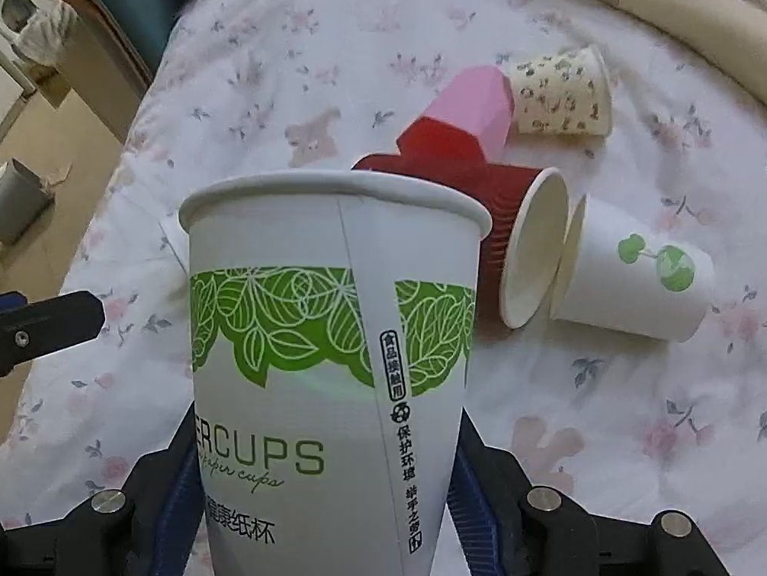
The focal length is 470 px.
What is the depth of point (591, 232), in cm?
19.6
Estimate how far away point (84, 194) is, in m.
1.333
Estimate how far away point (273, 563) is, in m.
0.079
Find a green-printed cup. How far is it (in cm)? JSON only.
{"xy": [334, 288], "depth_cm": 7.8}
